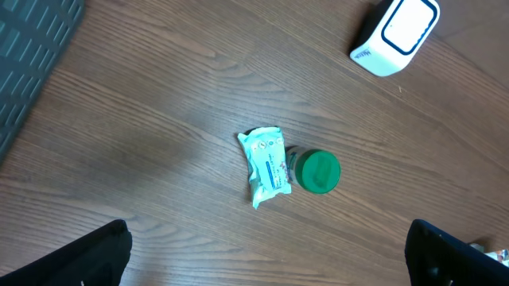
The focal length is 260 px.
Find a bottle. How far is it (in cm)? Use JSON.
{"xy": [312, 163], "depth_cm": 38.1}
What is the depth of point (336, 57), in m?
0.47
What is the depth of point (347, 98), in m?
0.49
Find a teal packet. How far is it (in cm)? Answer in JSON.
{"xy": [262, 143], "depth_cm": 42.3}
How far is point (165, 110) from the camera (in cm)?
39.9
